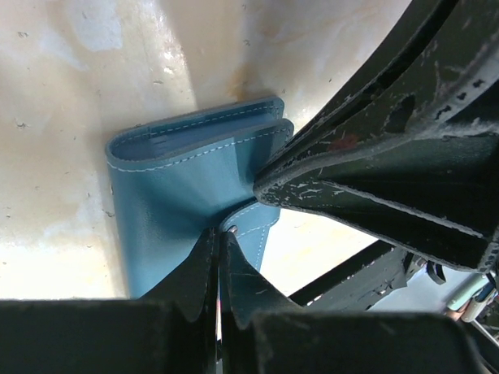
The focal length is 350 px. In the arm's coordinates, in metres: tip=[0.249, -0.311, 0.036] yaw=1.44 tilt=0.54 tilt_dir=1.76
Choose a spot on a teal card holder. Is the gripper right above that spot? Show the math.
Teal card holder: pixel (184, 179)
Spot straight below the gripper: (193, 207)
Offset right in the image ≈ -0.012 m
Offset up in the image ≈ 0.035 m
Image right, in the arm's axes = (cos(yaw), sin(yaw)) = (cos(1.44), sin(1.44)) = (0.130, 0.991)
Image up, in the arm's axes = (-sin(yaw), cos(yaw)) = (-0.991, 0.130)
Move = offset right · image right + offset up · image up = -0.012 · (0.130, 0.991) + 0.035 · (-0.991, 0.130) = (-0.036, -0.007) m
Target = tip + move = (0.249, -0.311) + (-0.036, -0.007) = (0.213, -0.318) m
Distance to move = √((-0.036)² + (-0.007)²) = 0.037 m
Lined up (within 0.02 m)? 0.037 ≥ 0.02, so no
